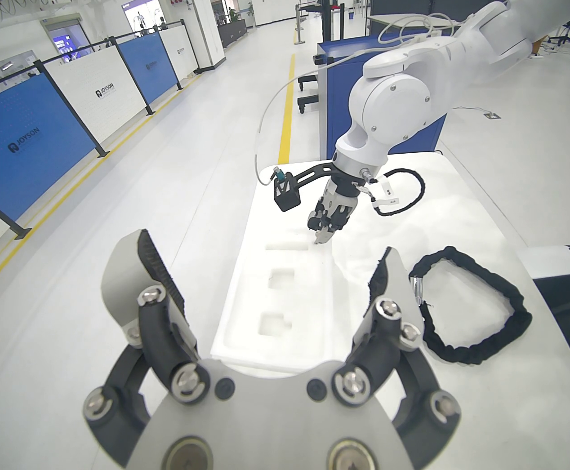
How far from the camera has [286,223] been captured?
583mm

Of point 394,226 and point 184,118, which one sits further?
point 184,118

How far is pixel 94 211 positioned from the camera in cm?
186.4

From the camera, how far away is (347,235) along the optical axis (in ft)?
1.73

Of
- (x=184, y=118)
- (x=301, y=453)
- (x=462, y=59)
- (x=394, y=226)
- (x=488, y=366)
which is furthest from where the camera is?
(x=184, y=118)

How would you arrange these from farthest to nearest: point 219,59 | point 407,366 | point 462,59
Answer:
1. point 219,59
2. point 462,59
3. point 407,366

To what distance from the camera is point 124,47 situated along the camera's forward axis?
3016 mm

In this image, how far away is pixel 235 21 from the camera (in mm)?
5631

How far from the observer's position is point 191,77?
5.03 meters

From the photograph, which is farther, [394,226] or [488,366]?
[394,226]

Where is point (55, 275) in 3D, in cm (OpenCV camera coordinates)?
(-167.2, 29.5, 137.6)

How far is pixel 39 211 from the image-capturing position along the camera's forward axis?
6.670 feet

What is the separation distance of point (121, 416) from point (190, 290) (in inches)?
49.00

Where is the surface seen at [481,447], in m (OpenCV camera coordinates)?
(0.263, 0.282, 0.253)

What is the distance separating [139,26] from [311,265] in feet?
22.34

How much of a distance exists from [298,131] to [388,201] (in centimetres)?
221.1

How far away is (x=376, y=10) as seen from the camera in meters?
2.81

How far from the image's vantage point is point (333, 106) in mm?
1102

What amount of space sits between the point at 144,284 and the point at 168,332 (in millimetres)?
24

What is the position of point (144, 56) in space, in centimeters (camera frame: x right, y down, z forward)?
(-245.3, -314.4, 344.3)

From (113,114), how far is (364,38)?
137.86 inches

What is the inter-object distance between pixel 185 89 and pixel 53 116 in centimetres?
295.7

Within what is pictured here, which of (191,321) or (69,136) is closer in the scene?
(191,321)
